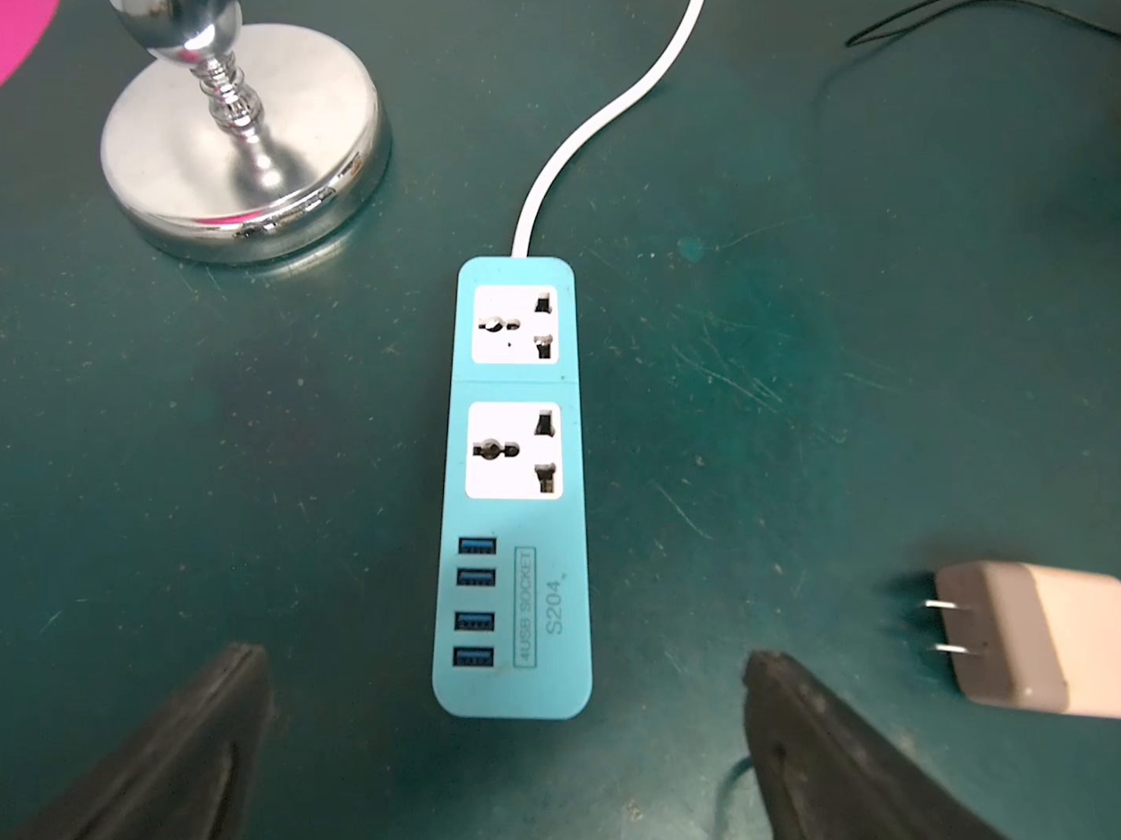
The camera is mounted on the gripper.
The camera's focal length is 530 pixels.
Q1. For a two-finger grasp, how wide is the power strip at pixel (516, 488)?
A1. 4.7cm.

Q2. Which one is more distant from the lens: the bench at pixel (8, 455) or the power strip at pixel (516, 488)?
A2. The bench.

Q3. how far away is the bench at pixel (8, 455) from the power strip at pixel (516, 488)
A3. 21.4cm.

Q4. how long is the power strip at pixel (516, 488)
A4. 15.2cm.

